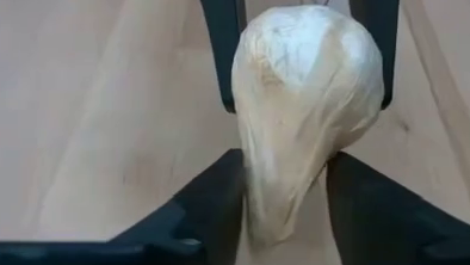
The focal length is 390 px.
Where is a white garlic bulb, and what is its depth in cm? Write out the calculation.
Location: (309, 85)
Endpoints: (239, 130), (377, 114)
Apparent size = √((377 − 239)² + (130 − 114)²) = 139 px
Real size ≈ 3.8 cm
Depth = focal length × real size ÷ apparent size = 390 × 3.8 ÷ 139 = 10.7 cm
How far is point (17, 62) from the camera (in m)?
0.243
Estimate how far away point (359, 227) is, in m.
0.087
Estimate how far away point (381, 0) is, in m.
0.130
